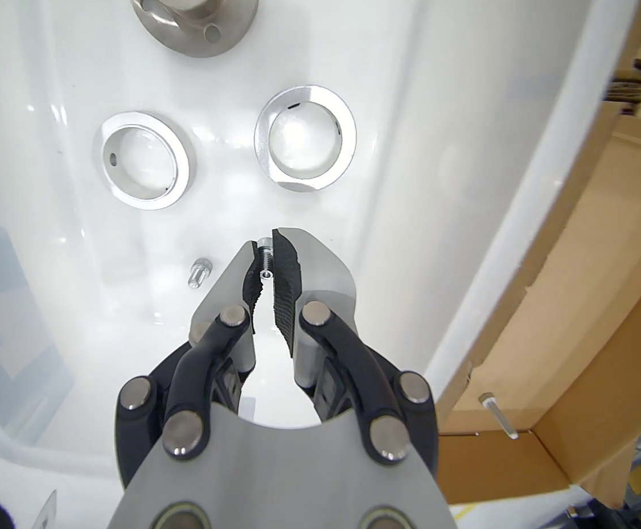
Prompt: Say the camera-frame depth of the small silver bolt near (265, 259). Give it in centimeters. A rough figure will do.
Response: 12 cm.

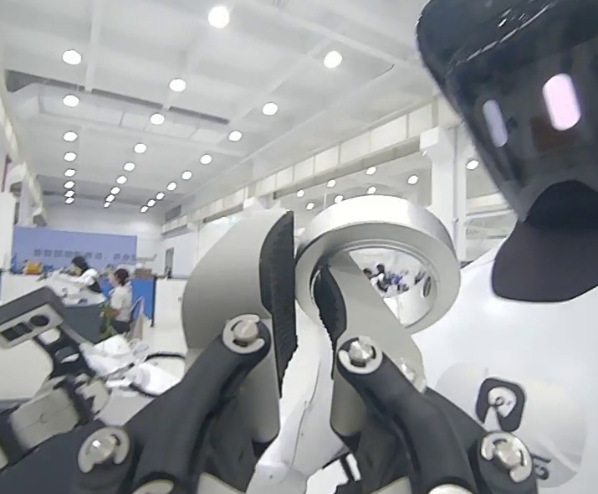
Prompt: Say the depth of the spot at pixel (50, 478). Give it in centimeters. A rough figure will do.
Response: 99 cm.

